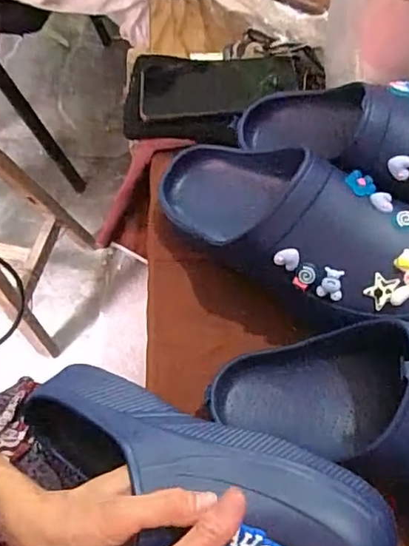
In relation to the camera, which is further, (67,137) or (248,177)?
(67,137)

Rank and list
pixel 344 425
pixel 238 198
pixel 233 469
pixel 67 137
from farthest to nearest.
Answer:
1. pixel 67 137
2. pixel 238 198
3. pixel 344 425
4. pixel 233 469

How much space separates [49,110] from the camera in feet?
5.29

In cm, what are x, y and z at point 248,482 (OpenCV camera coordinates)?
(2.8, 13.2, 32.3)

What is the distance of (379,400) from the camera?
0.42 m

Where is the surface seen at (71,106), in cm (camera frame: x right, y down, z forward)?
(-38.7, -48.2, 167.9)

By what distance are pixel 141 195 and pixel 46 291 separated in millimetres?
757

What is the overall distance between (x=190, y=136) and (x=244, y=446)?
1.178 feet

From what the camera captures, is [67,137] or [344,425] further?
[67,137]

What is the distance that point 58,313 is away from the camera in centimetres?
127.2

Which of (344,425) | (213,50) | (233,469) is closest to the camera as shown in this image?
(233,469)

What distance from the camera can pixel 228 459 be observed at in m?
0.34

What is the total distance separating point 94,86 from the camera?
173.1 centimetres

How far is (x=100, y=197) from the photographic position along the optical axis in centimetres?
145.9

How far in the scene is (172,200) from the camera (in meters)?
0.54

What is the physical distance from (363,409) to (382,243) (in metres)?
0.14

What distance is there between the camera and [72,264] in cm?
132.8

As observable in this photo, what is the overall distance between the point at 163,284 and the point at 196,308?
0.138 feet

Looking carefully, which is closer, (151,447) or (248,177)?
(151,447)

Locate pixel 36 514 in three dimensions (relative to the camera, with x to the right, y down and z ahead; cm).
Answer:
(-9.7, 14.2, 31.0)

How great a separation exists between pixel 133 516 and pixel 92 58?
1.71m

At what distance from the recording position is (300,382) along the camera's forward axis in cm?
44.1

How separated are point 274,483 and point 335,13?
0.40 metres
